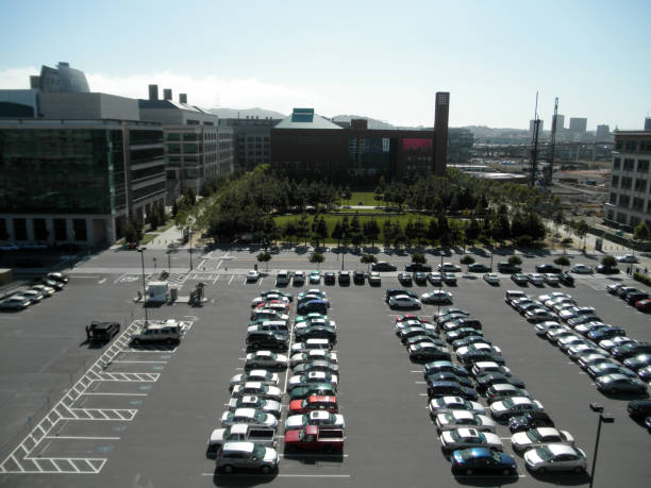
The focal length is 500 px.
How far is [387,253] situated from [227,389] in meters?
35.5

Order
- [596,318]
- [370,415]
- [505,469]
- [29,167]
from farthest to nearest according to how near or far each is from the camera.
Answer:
[29,167] > [596,318] > [370,415] > [505,469]

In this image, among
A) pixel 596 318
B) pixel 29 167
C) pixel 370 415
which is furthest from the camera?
pixel 29 167

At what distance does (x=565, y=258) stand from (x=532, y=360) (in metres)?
26.0

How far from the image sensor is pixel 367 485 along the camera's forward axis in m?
19.5

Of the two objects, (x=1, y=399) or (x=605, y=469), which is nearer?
(x=605, y=469)

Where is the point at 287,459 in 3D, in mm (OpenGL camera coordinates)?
(-1577, -9015, -21078)

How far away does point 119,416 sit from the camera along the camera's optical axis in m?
24.0

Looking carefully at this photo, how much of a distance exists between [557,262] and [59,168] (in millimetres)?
57013

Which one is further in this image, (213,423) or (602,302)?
(602,302)

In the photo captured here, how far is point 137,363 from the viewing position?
2978 cm

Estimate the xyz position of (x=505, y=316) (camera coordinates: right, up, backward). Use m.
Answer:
(13.96, -5.60, -39.09)

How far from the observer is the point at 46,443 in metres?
21.9

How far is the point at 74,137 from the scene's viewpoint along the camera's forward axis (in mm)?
58562

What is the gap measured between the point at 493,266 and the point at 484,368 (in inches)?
1094

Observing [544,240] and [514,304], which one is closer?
[514,304]

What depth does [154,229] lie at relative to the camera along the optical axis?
2783 inches

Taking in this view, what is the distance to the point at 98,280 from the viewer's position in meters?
47.3

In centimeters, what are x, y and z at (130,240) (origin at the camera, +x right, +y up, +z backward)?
(-2305, 38, -5962)

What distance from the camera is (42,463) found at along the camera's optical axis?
2062 centimetres

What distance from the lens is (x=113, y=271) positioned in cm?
5009

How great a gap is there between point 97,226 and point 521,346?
50500 mm

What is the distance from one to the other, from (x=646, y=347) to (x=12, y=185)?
64.6 meters
